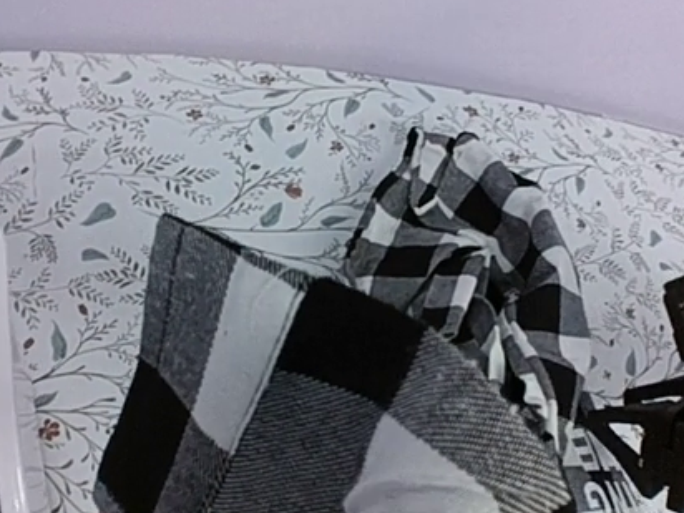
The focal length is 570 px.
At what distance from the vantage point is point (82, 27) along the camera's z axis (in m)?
0.52

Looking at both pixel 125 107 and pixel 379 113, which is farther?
pixel 379 113

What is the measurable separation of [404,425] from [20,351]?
1.229 feet

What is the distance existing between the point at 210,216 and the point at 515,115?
1.301 feet

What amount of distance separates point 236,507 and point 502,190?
1.362 ft

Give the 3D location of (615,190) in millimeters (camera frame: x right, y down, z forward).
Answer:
(335, -82, 638)

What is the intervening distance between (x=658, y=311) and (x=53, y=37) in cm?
72.1

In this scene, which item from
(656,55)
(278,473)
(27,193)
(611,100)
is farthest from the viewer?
(611,100)

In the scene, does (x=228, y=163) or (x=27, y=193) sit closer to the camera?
(x=27, y=193)

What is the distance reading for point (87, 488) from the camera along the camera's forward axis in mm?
340

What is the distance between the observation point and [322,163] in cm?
53.4

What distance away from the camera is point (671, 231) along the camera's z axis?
633 millimetres

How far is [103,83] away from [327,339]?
1.659ft

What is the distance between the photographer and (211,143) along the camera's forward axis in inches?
20.21

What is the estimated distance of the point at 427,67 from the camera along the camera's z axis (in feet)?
2.09

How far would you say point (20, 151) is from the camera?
17.90 inches

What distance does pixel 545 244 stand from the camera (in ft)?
1.49

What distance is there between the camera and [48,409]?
359mm

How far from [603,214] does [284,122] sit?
375 mm

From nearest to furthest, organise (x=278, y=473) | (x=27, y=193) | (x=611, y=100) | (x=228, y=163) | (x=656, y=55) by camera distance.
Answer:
1. (x=278, y=473)
2. (x=27, y=193)
3. (x=228, y=163)
4. (x=656, y=55)
5. (x=611, y=100)

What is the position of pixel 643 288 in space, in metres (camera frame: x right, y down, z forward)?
(0.335, 0.035, 0.568)

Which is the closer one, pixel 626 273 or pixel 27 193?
pixel 27 193

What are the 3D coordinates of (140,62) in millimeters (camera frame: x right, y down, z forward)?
(-212, -203, 544)
